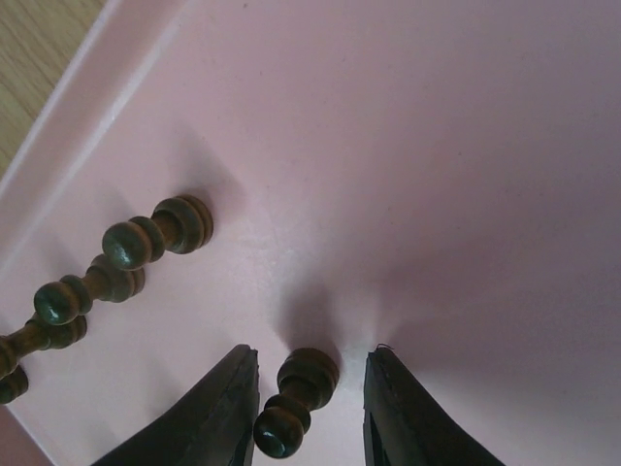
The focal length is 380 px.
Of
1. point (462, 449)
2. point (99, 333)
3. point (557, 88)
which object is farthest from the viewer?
point (99, 333)

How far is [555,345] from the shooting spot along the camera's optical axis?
3.29 inches

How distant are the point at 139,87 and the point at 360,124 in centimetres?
6.1

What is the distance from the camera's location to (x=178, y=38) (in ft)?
0.309

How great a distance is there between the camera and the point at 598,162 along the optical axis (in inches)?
2.87

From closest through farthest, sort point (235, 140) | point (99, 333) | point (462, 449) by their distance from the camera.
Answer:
point (462, 449) → point (235, 140) → point (99, 333)

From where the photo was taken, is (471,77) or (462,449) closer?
(462,449)

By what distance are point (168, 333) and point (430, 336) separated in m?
0.080

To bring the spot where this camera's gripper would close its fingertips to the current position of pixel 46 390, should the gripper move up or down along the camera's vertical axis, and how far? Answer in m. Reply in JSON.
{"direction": "down", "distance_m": 0.029}

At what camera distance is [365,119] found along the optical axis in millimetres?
85

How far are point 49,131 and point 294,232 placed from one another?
0.072 meters

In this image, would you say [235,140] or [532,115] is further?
[235,140]

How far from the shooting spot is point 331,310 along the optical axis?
0.100 metres

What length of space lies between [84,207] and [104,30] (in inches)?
2.15

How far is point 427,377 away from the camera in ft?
0.313

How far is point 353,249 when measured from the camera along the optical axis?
0.093 m

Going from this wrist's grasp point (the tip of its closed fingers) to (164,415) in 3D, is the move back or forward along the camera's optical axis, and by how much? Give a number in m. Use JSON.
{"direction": "back", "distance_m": 0.036}

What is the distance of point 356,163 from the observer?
8.8cm

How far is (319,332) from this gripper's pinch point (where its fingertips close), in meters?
0.010

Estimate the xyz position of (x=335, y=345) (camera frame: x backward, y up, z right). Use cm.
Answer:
(-10.2, -3.0, 0.6)

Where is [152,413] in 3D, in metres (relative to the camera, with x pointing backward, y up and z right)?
(-0.133, -0.064, -0.056)

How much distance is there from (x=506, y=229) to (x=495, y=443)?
5.5cm

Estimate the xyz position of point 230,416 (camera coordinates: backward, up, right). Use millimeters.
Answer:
(-71, -35, -15)

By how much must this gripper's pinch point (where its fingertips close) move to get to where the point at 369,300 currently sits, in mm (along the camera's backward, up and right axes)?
(0, 17, 14)

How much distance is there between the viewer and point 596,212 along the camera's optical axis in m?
0.075

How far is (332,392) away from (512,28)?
9.2 cm

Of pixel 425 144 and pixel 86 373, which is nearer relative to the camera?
pixel 425 144
